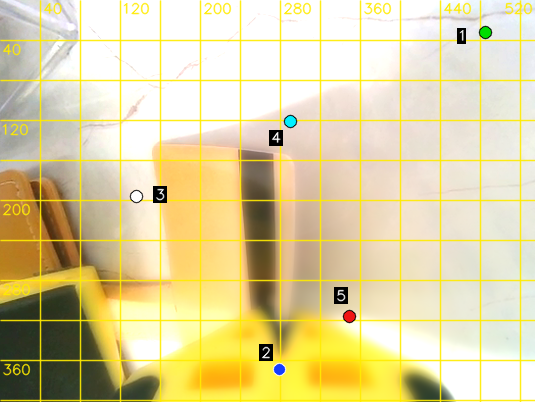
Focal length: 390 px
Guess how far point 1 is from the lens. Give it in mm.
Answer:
about 70 millimetres
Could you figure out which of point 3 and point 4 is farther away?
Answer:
point 3
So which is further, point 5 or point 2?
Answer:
point 5
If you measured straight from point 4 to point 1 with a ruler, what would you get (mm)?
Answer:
about 43 millimetres
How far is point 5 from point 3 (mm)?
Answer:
about 72 millimetres
